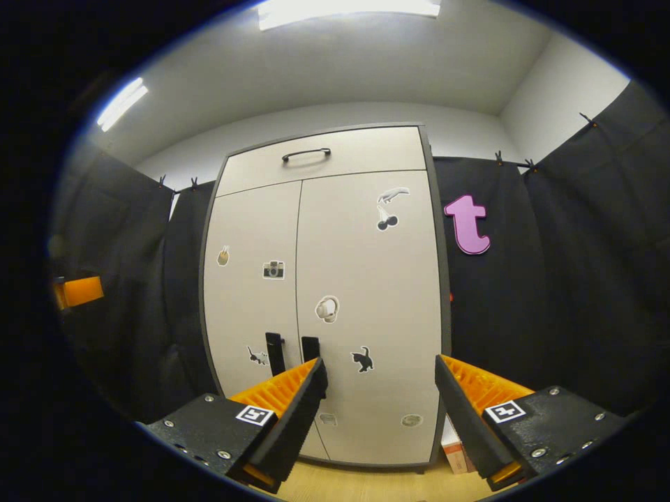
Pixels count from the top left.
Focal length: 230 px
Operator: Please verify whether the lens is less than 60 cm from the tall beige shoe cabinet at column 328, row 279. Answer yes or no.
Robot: yes
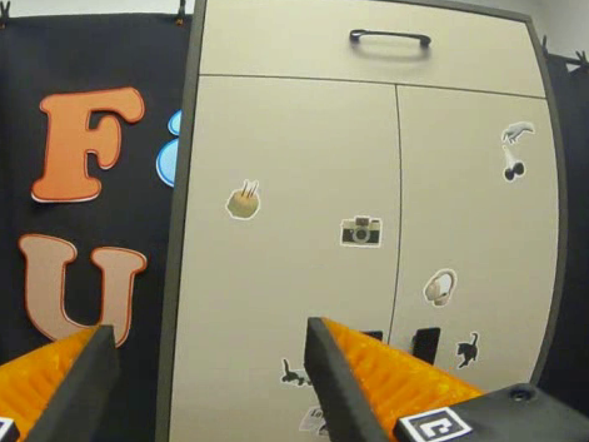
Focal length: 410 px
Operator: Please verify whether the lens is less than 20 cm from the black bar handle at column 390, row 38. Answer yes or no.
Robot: no
